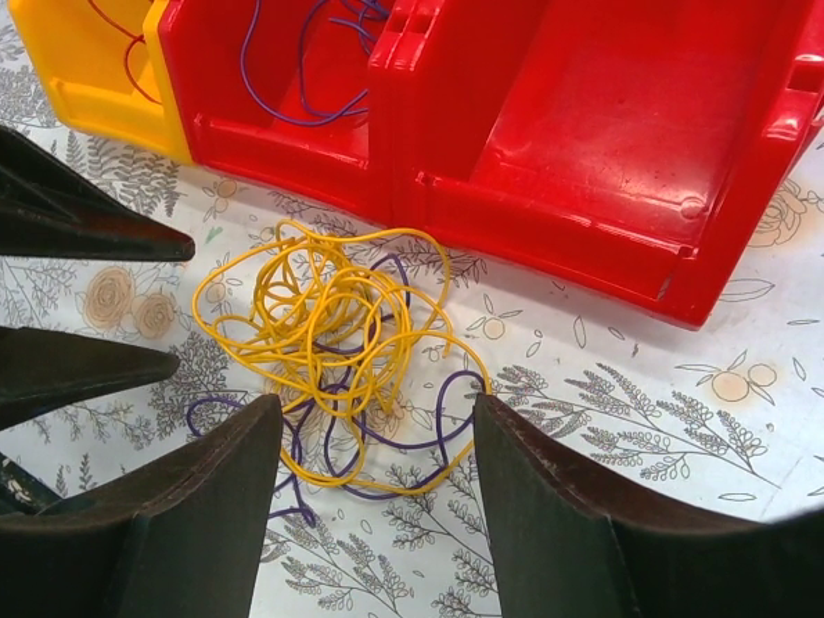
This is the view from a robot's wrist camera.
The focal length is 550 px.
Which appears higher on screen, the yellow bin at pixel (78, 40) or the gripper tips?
the yellow bin at pixel (78, 40)
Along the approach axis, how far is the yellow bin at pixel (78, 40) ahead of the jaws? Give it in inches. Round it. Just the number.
10
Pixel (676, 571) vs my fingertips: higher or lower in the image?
lower
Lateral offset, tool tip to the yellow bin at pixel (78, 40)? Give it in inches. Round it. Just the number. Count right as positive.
-7
